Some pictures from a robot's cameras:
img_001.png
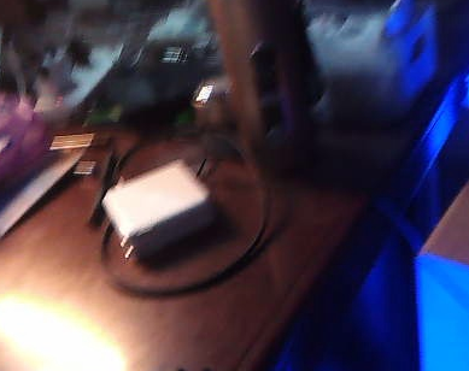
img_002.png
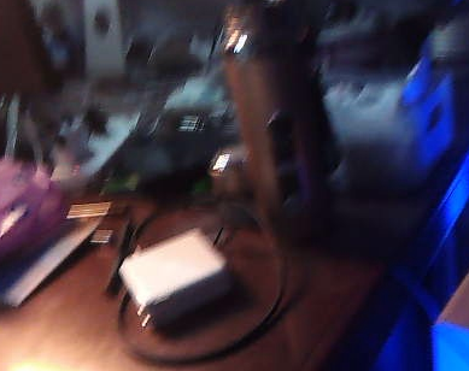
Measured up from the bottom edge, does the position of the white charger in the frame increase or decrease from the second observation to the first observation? Increase
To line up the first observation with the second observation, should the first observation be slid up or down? Down
